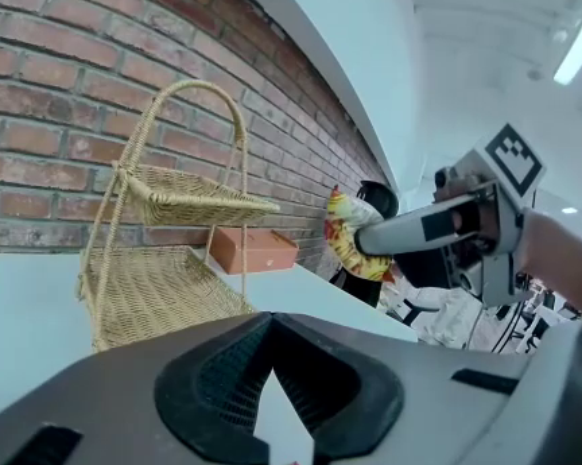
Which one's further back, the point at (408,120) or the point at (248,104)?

The point at (408,120).

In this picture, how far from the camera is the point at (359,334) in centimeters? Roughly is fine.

9 centimetres.

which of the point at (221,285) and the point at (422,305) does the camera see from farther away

The point at (422,305).

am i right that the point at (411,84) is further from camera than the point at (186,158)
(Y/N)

Y.

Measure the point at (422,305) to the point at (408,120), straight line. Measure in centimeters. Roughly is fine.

155 centimetres.

